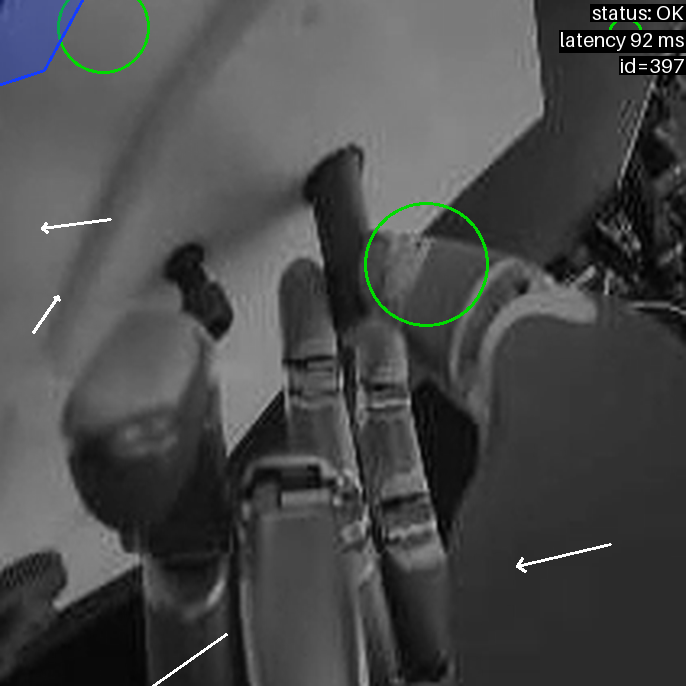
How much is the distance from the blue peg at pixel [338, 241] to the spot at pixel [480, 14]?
7.3 centimetres
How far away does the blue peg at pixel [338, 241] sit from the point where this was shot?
13.2 centimetres
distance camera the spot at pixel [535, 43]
15.0 centimetres
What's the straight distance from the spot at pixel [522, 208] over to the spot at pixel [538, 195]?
1.6 centimetres
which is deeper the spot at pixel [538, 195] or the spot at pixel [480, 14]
the spot at pixel [538, 195]
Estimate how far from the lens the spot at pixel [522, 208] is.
31.4 centimetres
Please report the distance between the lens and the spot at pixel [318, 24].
9.5 centimetres
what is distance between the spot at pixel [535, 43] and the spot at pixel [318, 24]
10.4 centimetres
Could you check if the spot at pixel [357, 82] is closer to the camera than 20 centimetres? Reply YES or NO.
YES
